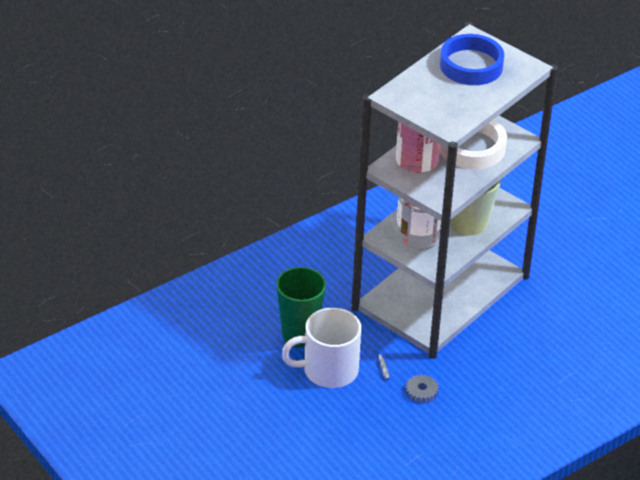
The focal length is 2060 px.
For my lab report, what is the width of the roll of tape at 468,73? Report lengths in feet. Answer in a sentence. It's about 0.3 ft across.
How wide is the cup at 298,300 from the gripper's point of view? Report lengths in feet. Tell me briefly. The cup at 298,300: about 0.2 ft.
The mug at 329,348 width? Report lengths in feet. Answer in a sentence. It's about 0.3 ft across.
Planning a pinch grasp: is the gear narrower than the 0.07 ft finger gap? No
